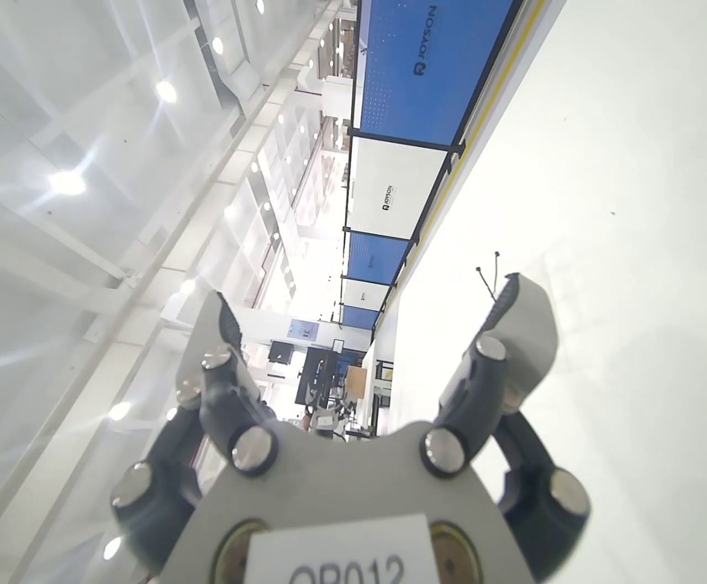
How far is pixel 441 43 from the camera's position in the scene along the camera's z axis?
66.87 inches

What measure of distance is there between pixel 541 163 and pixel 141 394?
17.923 ft

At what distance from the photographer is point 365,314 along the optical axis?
5.095m

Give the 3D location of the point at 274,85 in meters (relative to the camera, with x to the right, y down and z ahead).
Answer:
(-1.705, -3.942, 5.032)

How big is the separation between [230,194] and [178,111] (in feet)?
4.445

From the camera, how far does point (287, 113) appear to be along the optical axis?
5372 mm

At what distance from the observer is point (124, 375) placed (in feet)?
11.400

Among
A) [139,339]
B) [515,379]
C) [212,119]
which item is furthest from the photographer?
[212,119]

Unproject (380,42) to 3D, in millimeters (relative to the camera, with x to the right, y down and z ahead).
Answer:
(156, -1657, 1737)

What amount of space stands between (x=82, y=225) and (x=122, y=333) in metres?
1.609

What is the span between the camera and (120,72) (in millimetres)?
3004

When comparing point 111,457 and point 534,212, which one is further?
point 111,457

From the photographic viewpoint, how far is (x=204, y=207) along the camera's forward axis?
4.400 meters

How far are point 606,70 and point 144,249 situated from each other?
5152 millimetres

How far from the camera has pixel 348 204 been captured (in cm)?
298.2

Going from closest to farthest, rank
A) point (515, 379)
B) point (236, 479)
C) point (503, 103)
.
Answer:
1. point (236, 479)
2. point (515, 379)
3. point (503, 103)

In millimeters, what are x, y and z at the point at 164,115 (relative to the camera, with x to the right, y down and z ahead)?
(-2882, -2445, 3655)

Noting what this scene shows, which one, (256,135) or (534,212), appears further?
(256,135)

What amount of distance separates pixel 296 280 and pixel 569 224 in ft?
19.657

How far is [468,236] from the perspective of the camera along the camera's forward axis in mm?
451

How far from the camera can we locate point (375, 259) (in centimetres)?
368.2

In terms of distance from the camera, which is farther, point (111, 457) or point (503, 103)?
point (111, 457)

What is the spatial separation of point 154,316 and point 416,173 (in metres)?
4.253
